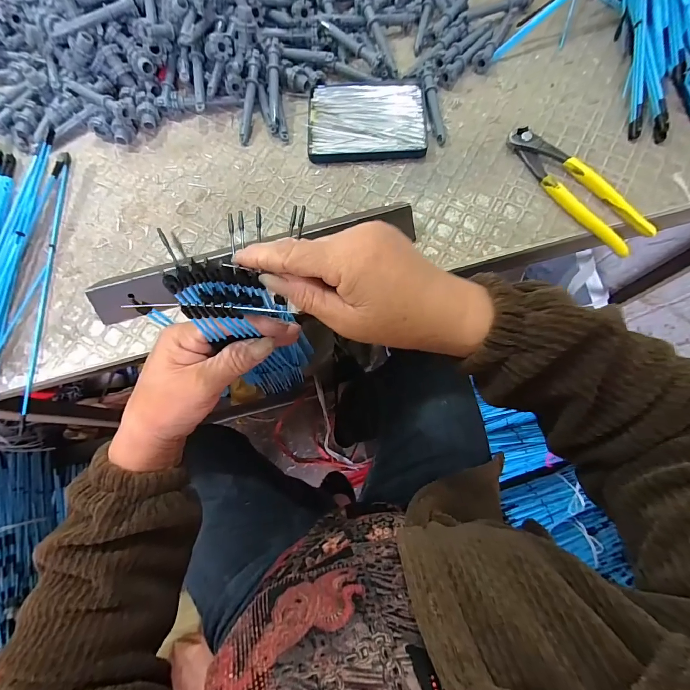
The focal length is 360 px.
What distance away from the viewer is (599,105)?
409 mm

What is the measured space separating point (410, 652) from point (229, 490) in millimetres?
393

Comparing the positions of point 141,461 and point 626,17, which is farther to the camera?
point 626,17

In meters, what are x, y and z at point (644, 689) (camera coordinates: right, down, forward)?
(0.101, 0.117, 0.124)

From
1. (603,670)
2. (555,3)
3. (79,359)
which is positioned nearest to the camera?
(603,670)

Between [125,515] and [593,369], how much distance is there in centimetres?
30.2

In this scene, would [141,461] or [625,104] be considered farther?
[625,104]

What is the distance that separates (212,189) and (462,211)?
26.6cm

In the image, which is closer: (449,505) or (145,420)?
(145,420)

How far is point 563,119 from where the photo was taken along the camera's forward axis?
40.3cm

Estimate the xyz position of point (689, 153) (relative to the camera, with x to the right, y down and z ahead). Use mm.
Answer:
(362, -201, 389)

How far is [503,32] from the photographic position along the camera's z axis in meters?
0.436

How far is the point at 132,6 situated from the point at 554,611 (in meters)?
0.650

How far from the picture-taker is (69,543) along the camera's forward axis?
0.733ft

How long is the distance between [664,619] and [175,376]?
0.292 m

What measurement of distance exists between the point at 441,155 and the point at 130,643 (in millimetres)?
501

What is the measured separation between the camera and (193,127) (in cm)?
41.5

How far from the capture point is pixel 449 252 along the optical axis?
0.359 meters

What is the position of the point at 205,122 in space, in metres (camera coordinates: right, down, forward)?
(-0.162, -0.258, 0.417)

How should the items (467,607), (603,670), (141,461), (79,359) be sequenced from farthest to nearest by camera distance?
(79,359)
(141,461)
(467,607)
(603,670)

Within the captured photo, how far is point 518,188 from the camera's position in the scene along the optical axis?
0.377 meters

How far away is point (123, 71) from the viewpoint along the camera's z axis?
1.324 ft

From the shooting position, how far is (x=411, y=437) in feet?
1.679
